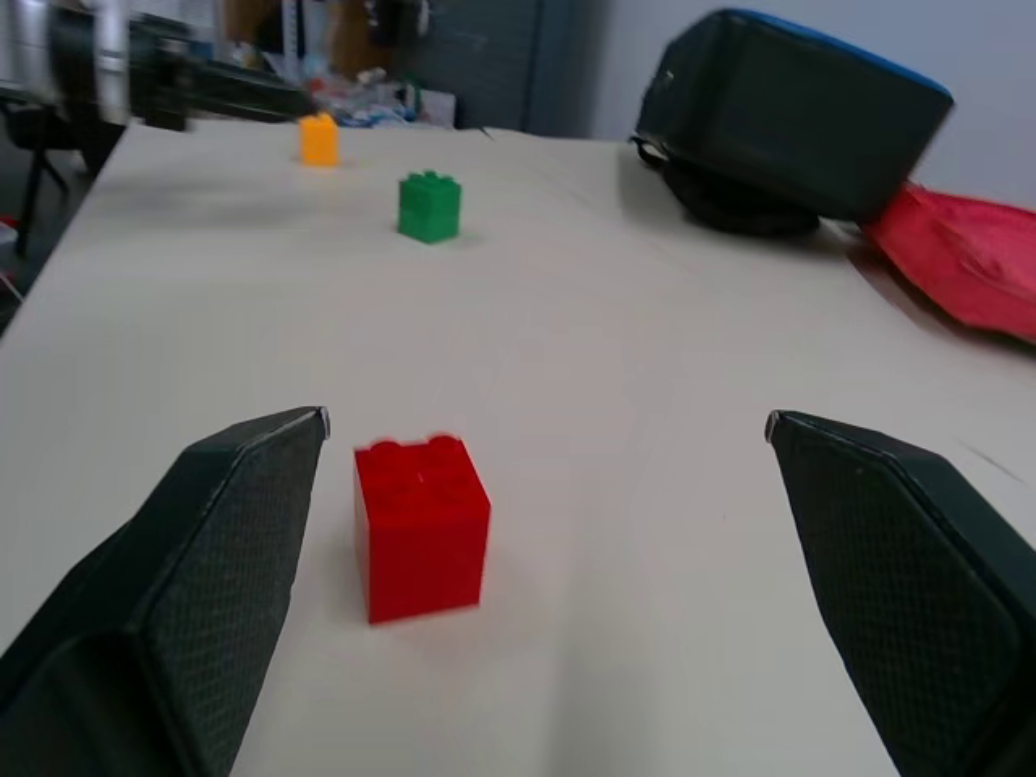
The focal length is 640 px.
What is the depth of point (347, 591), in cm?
17.9
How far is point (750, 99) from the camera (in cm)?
44.7
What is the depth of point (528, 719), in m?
0.153
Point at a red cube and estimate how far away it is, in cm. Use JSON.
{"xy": [423, 525], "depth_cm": 14.4}
